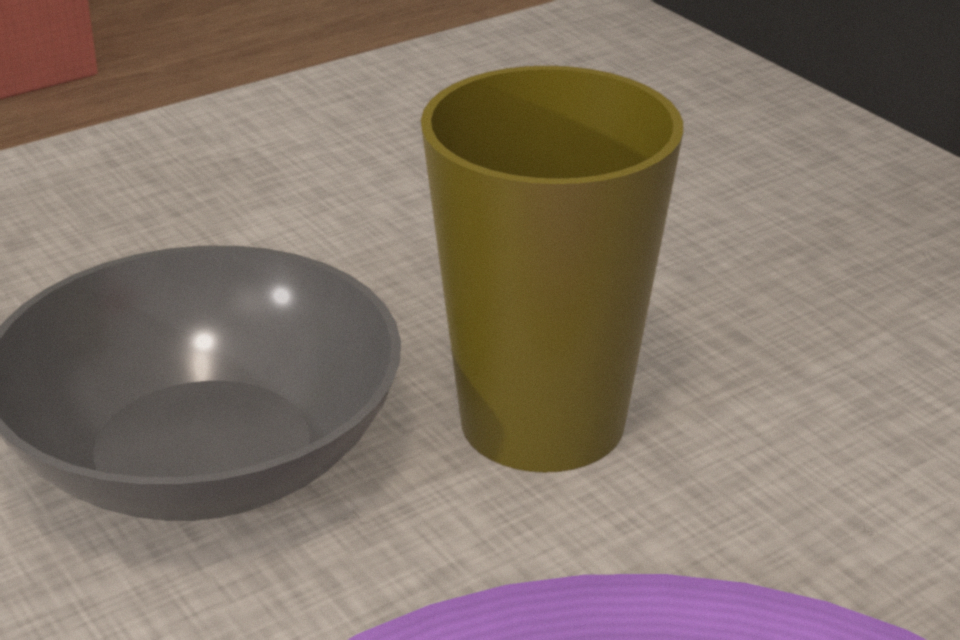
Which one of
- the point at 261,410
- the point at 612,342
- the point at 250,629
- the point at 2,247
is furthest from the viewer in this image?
the point at 2,247

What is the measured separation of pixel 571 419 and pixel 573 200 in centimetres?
8.1

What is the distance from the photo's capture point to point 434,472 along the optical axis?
51.3 cm

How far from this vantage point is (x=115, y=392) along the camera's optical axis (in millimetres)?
535

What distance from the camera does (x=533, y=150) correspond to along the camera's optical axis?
0.517 m

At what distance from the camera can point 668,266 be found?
2.020 feet

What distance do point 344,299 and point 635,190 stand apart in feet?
0.399

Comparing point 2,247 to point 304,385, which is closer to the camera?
point 304,385

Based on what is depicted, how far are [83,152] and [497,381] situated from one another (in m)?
0.274

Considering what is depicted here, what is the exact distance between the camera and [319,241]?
0.630 meters

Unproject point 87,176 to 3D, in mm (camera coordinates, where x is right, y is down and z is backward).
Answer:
(-159, -58, -672)

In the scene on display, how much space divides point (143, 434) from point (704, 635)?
192 mm

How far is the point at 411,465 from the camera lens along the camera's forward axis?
1.693 ft

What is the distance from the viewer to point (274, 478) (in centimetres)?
45.8

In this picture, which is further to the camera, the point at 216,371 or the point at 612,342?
the point at 216,371

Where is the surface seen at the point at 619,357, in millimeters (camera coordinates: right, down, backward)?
(42, 11, -495)

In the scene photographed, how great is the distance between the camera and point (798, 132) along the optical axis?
0.708m
